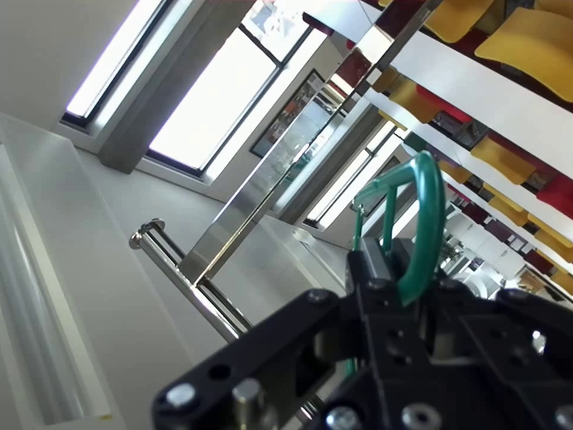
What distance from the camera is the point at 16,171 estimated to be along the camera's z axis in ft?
6.268

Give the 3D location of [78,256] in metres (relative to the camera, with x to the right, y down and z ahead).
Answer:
(-0.851, 0.170, 1.725)

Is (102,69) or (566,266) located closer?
(102,69)

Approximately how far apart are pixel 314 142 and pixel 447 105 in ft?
8.615

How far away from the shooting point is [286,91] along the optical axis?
4.756 m

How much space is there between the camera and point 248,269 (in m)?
4.016

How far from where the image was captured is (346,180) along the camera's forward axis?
22.516ft

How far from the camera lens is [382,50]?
0.320 metres

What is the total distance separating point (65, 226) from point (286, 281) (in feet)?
7.769

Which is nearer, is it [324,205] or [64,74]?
[64,74]

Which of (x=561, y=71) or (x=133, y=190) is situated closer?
(x=561, y=71)

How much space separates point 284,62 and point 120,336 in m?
3.949

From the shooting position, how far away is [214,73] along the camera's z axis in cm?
436.8

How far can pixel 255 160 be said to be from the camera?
515.7 centimetres

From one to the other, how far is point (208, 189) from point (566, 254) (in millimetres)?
4024

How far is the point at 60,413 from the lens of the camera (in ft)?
3.785

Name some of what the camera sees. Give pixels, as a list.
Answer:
- green plastic hanger [429,208]

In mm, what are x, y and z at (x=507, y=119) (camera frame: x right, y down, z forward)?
(1140, -491, 2048)
